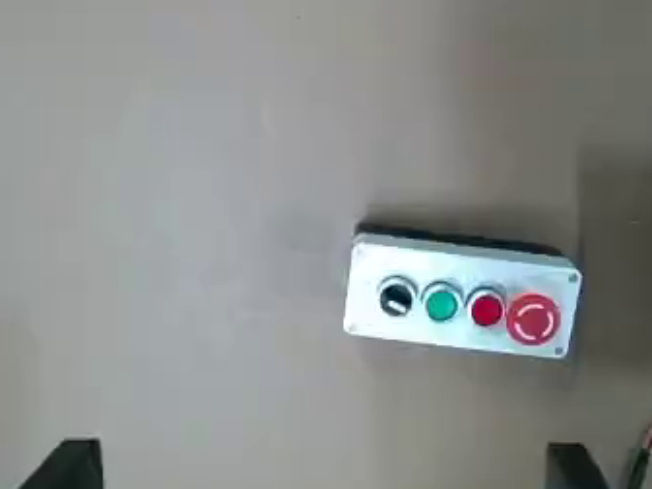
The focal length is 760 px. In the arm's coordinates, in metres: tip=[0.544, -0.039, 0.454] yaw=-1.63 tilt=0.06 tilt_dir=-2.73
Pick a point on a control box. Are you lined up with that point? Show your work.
Control box: pixel (455, 292)
Going straight down, the gripper lands at: (353, 171)
Error right in the picture ~ 0.074 m
Error up in the picture ~ -0.080 m
Picture right, in the arm's axes = (cos(yaw), sin(yaw)) = (cos(-1.63), sin(-1.63)) = (-0.059, -0.998)
Picture up, in the arm's axes = (-sin(yaw), cos(yaw)) = (0.998, -0.059)
Move = error right * picture right + error up * picture up = 0.074 * (-0.059, -0.998) + (-0.080) * (0.998, -0.059) = (-0.084, -0.069) m
Target = tip + move = (0.544, -0.039) + (-0.084, -0.069) = (0.460, -0.108) m
Distance to move = sqrt((-0.084)**2 + (-0.069)**2) = 0.109 m
Lined up (within 0.02 m)? 0.109 >= 0.02, so no
